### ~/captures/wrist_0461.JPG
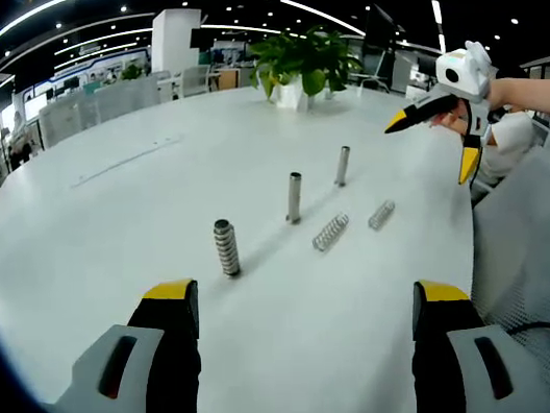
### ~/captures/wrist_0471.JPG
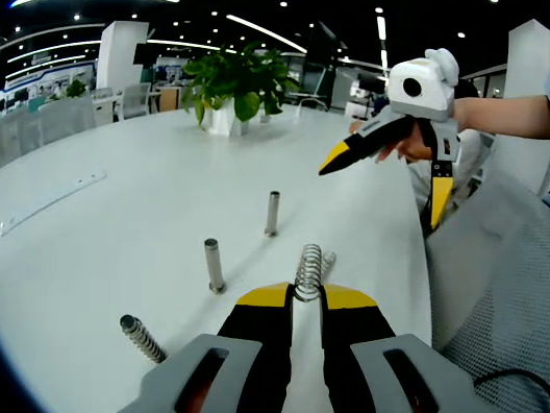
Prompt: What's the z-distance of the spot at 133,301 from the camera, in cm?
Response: 16.3 centimeters.

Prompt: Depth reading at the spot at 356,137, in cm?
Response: 24.6 centimeters.

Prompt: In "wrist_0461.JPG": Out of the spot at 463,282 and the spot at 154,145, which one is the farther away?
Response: The spot at 154,145.

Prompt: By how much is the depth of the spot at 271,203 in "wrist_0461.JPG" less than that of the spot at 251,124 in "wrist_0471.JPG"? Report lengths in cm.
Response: 57.2 centimeters.

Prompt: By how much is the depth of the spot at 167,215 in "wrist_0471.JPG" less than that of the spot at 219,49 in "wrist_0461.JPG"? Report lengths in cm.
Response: 441.2 centimeters.

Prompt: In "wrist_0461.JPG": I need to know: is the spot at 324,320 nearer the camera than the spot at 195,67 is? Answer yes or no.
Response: Yes.

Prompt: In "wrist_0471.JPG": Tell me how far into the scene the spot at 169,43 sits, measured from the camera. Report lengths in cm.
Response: 418.0 centimeters.

